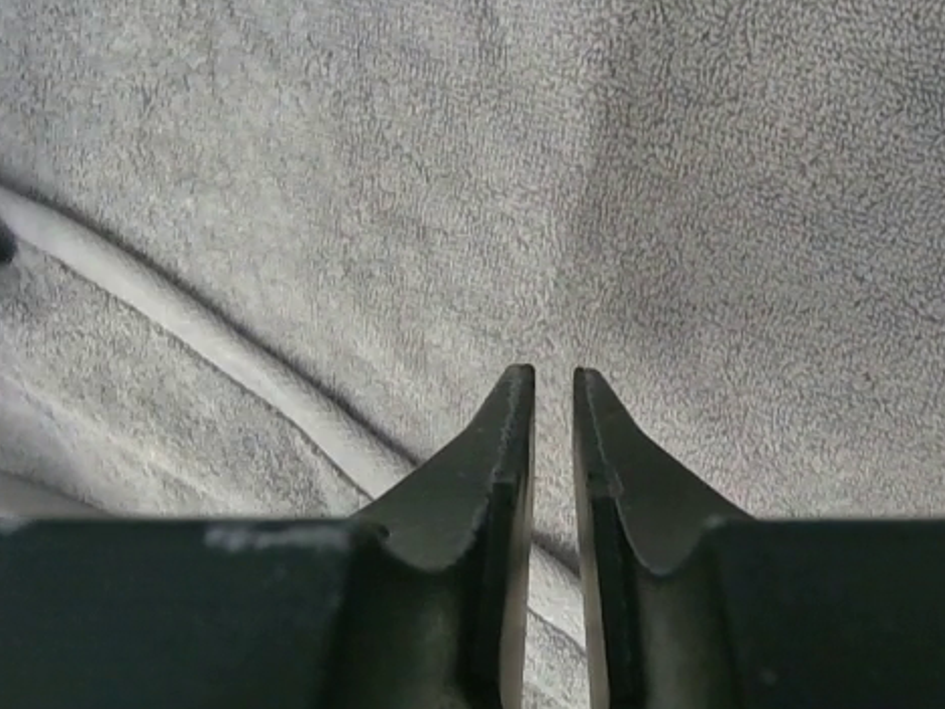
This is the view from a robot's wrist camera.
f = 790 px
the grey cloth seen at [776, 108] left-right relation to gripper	right
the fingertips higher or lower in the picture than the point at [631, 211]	lower
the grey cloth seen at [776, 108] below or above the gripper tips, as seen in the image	above
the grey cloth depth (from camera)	152 millimetres
